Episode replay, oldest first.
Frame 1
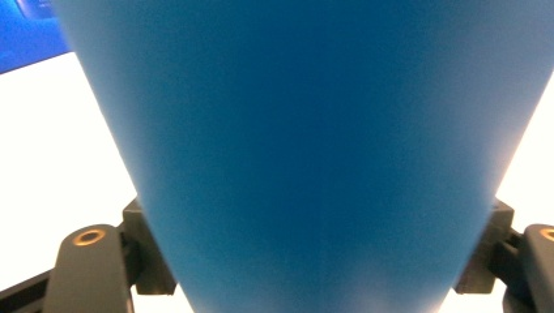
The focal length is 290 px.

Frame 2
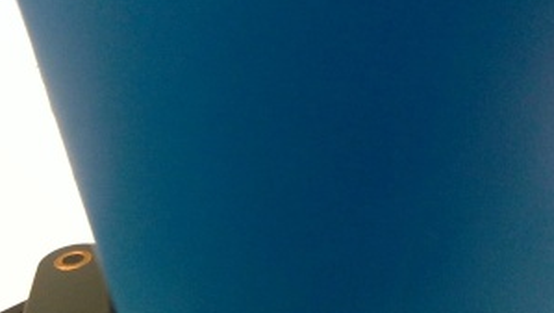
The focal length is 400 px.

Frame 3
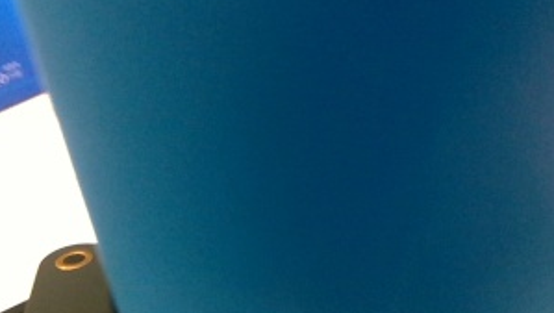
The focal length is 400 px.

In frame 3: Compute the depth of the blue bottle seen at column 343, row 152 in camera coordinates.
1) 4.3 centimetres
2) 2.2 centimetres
1) 4.3 centimetres
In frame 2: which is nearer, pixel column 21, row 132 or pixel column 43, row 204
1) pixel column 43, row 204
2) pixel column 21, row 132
1) pixel column 43, row 204
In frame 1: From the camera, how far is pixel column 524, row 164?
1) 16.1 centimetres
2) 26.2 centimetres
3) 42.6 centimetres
1) 16.1 centimetres
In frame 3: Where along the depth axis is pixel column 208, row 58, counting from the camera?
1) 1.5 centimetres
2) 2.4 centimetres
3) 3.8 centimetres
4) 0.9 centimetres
3) 3.8 centimetres
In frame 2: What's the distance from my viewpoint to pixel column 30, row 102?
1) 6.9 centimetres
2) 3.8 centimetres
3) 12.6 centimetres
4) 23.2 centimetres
4) 23.2 centimetres
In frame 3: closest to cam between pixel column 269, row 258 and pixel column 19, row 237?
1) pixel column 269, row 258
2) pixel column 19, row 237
1) pixel column 269, row 258
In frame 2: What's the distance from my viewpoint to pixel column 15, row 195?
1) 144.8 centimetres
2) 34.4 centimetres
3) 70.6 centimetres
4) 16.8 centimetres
4) 16.8 centimetres
